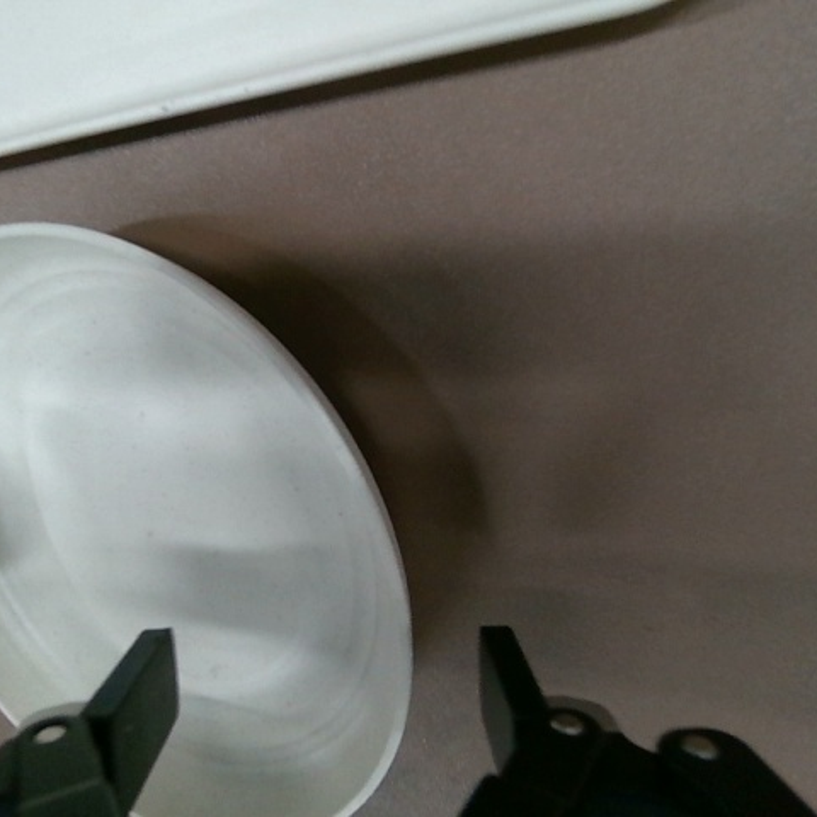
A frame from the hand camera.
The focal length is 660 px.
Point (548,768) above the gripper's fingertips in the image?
No

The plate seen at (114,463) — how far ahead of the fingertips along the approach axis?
Roughly 57mm

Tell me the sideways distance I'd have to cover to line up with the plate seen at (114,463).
72mm to the left

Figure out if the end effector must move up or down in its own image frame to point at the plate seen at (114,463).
Up

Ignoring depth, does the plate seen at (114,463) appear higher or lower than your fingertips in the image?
Higher

